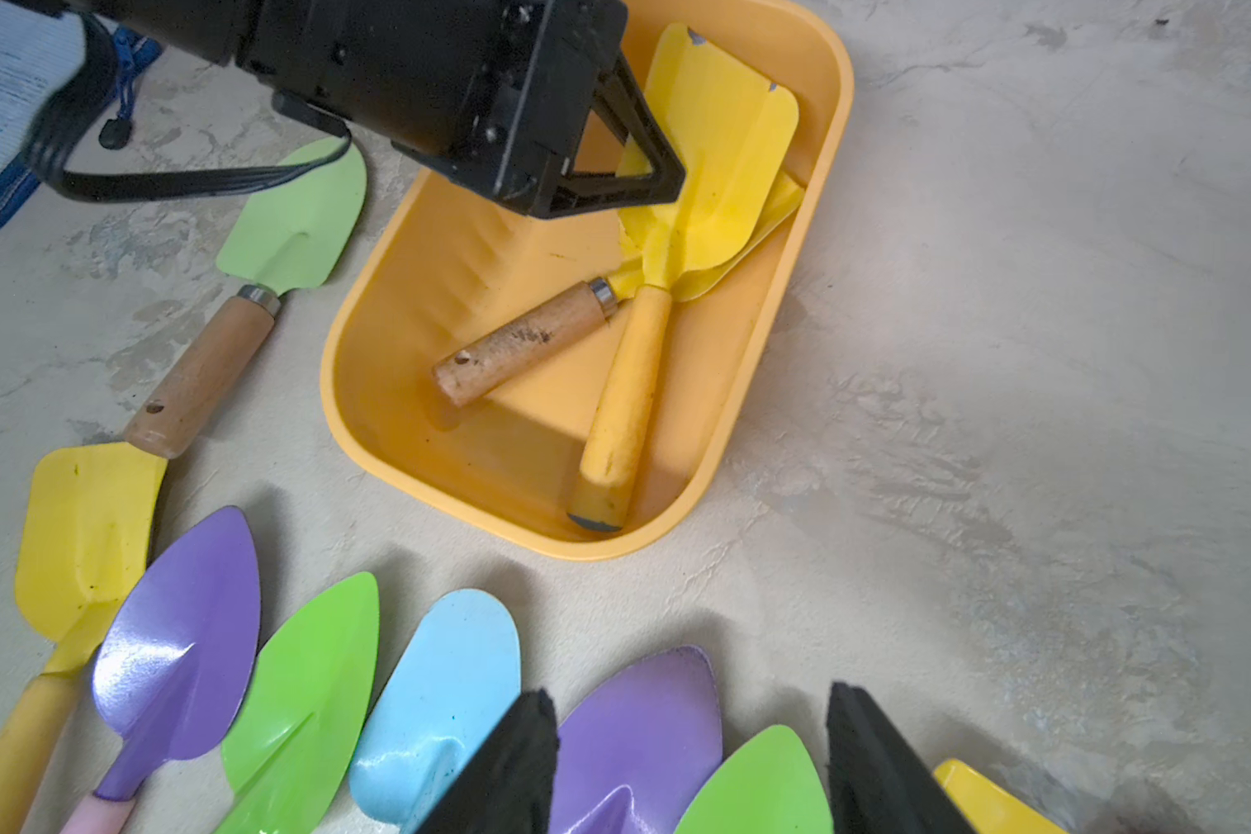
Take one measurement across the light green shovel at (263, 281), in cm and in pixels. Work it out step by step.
Actual span ≈ 17.9 cm
Opposite edges: (166, 457), (329, 164)
Span in pixels = sqrt((329 - 166)^2 + (457 - 164)^2) = 335 px
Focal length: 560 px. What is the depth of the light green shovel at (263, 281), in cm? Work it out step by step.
Depth = focal length * actual span / span in pixels = 560 * 17.9 / 335 = 29.9 cm
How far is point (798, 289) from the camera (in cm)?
28.5
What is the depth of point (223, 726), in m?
0.245
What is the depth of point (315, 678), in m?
0.246
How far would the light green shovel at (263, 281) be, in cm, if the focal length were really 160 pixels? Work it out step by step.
Depth = focal length * actual span / span in pixels = 160 * 17.9 / 335 = 8.5 cm
